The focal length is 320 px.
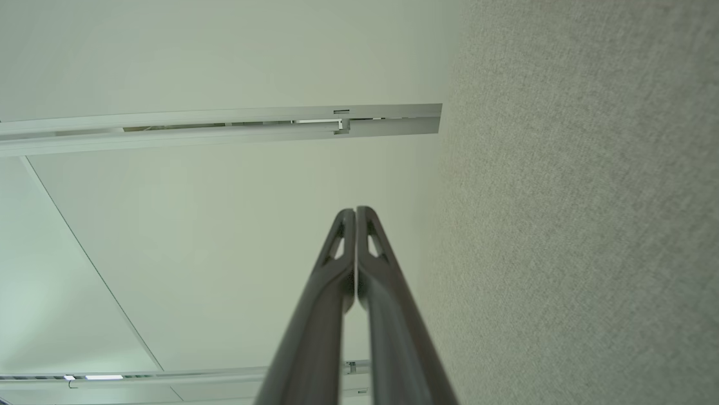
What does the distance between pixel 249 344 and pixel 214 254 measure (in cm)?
48.2

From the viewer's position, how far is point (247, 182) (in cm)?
79.6

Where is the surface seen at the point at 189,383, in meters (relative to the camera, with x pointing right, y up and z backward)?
(-0.722, -0.768, -1.316)

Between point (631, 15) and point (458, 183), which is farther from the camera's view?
point (458, 183)

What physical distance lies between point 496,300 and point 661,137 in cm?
17.0

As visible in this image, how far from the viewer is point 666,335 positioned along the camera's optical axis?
0.427 feet

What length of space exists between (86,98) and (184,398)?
136.7cm

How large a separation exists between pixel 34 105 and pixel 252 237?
58.4 centimetres

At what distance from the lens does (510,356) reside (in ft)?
0.803

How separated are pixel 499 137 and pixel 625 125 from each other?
10.5 cm

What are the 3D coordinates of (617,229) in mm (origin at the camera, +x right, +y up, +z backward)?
(119, -13, -149)

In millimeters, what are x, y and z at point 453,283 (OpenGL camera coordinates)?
(101, -87, -349)

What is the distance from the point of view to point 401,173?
818 mm

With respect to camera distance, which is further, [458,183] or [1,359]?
[1,359]

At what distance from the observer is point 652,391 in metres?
0.137

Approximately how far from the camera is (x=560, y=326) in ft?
0.625

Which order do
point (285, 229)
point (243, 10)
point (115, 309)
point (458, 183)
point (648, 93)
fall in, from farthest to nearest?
point (115, 309)
point (285, 229)
point (243, 10)
point (458, 183)
point (648, 93)

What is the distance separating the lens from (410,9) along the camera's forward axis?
58.7cm

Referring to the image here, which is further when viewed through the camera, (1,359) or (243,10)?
(1,359)

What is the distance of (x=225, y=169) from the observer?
2.523ft

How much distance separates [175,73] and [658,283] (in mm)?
767

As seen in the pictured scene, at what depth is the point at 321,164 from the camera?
78.2 cm

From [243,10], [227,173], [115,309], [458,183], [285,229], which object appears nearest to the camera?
[458,183]
